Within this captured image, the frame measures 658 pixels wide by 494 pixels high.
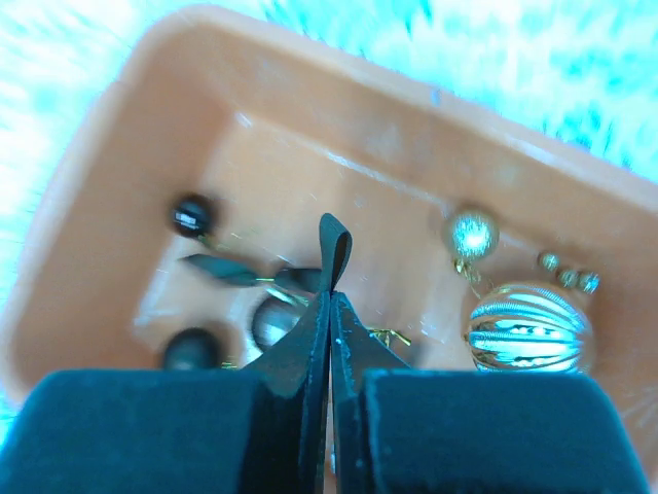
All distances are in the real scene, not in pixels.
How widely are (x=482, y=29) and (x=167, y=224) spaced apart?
0.302 m

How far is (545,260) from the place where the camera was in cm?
29.2

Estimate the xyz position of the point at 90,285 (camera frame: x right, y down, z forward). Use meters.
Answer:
(-0.176, 0.025, 0.291)

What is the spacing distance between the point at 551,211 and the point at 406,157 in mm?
98

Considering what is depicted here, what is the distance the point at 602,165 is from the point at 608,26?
0.599 ft

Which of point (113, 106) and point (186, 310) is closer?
point (113, 106)

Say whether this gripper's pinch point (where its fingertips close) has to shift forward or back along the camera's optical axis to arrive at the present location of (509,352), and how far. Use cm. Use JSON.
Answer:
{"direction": "forward", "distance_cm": 9.0}

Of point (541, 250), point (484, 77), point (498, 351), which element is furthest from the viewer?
point (484, 77)

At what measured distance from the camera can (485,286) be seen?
0.301 m

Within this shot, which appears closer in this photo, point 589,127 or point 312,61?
point 312,61

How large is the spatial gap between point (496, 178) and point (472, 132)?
0.143 feet

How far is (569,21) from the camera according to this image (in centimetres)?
31.1

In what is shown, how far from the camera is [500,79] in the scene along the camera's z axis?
0.316 metres

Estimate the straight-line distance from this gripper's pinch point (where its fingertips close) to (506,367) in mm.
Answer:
150

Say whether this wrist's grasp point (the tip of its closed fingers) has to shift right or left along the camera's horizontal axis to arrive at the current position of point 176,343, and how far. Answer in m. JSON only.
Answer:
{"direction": "left", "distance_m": 0.114}

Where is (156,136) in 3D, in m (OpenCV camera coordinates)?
(-0.125, -0.081, 0.284)

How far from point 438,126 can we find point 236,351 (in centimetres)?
23.2

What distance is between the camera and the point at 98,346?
1.008 feet

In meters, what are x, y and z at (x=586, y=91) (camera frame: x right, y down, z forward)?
(0.195, -0.123, 0.306)

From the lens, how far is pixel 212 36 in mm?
249

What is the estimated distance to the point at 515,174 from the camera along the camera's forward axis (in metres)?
0.231

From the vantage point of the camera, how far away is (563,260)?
0.293 m

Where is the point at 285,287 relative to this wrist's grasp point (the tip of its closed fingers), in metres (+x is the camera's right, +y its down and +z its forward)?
(-0.036, 0.009, 0.167)

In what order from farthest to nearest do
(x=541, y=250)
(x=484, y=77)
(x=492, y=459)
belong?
(x=484, y=77)
(x=541, y=250)
(x=492, y=459)

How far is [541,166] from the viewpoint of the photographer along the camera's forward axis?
0.695ft

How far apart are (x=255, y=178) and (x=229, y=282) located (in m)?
0.088

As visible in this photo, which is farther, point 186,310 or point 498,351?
point 186,310
